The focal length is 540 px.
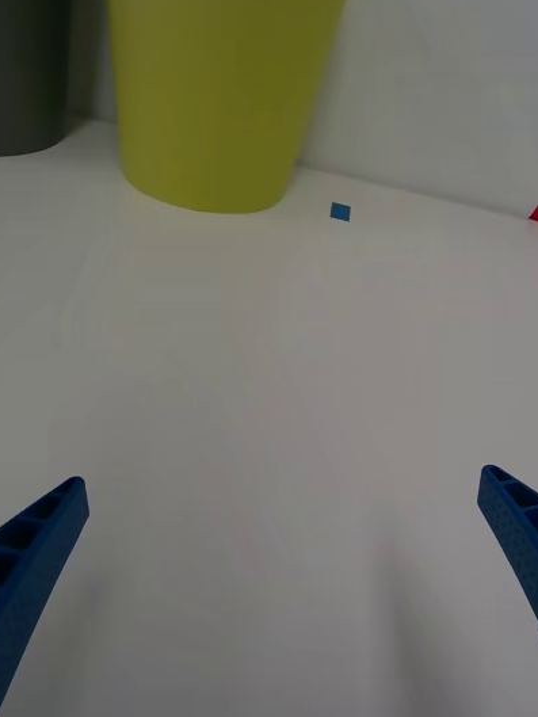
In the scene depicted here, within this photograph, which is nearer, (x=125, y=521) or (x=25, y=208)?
(x=125, y=521)

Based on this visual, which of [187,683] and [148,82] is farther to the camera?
[148,82]

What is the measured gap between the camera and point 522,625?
212 mm

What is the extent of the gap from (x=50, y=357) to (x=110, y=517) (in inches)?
4.06

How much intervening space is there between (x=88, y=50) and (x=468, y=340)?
474 millimetres

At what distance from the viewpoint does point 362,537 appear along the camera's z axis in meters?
0.23

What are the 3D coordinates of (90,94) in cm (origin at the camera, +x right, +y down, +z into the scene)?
(-19.3, -28.6, 56.3)

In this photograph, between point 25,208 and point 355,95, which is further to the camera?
point 355,95

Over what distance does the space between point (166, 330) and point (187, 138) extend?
0.18 m

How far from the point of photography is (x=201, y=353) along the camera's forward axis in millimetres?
306

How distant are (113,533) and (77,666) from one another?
0.05 m

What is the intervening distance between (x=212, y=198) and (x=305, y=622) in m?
0.34

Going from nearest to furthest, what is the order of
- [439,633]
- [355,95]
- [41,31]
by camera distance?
[439,633] < [41,31] < [355,95]

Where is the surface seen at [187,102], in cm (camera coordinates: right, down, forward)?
(-6.1, -19.2, 39.1)

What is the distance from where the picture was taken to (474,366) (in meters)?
0.35

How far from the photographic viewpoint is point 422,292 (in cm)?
41.3

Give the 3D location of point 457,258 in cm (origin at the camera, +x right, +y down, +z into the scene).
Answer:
(17.2, -9.2, 47.8)

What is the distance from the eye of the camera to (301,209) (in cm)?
49.4

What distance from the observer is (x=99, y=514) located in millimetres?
216

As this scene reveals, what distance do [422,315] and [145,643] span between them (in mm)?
286

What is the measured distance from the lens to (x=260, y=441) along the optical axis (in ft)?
0.86

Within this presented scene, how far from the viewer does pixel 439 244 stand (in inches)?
19.41

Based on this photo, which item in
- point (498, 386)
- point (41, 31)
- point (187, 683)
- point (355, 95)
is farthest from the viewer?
point (355, 95)
